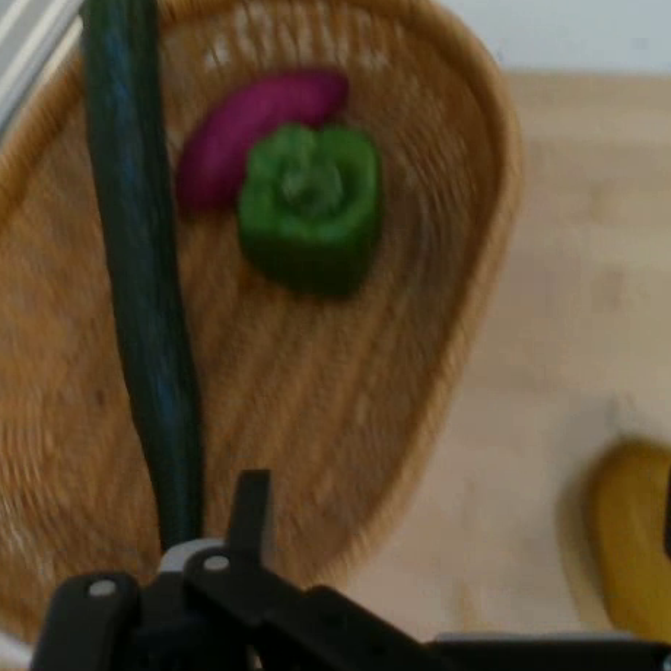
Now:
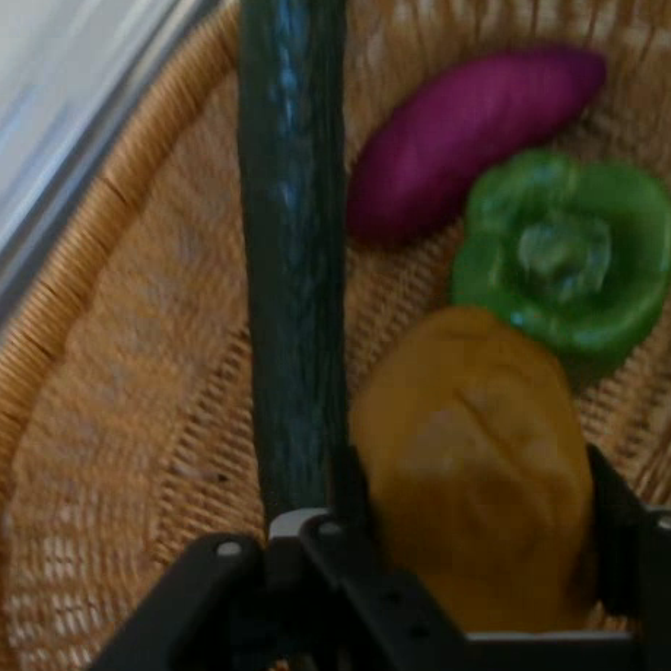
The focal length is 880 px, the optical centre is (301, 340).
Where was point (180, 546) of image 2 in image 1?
[72, 454]
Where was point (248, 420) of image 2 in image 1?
[116, 356]
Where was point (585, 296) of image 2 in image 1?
[327, 211]
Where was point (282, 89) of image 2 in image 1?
[115, 97]
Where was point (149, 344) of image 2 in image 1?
[35, 307]
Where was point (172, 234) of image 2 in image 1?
[47, 222]
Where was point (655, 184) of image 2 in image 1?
[363, 137]
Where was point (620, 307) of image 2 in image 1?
[348, 214]
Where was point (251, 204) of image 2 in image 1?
[102, 182]
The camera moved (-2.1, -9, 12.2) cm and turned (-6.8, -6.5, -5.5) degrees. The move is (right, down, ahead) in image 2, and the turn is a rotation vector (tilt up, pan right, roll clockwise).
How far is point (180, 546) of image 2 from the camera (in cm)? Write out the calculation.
Same point in image 1: (72, 454)
Lens distortion: small
Corrected for the turn = (72, 454) rotated by (6.8, 6.5, 5.5) degrees = (173, 331)
Shift in y = 331 - 546 = -215 px
Pixels from centre = 331 - 340 = -9 px
Depth = (focal length × move down - pixels from centre × move ahead) / shift = (880 × (-9) - (-9) × 12.2) / (-215) = (-7920 - (-109.8)) / (-215) = -7810.2 / (-215) = 36.3 cm
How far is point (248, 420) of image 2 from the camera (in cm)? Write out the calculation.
Same point in image 1: (116, 356)
Lens distortion: small
Corrected for the turn = (116, 356) rotated by (6.8, 6.5, 5.5) degrees = (222, 239)
Shift in y = 239 - 420 = -181 px
Pixels from centre = 239 - 340 = -101 px
Depth = (focal length × move down - pixels from centre × move ahead) / shift = (880 × (-9) - (-101) × 12.2) / (-181) = (-7920 - (-1232.2)) / (-181) = -6687.8 / (-181) = 36.9 cm
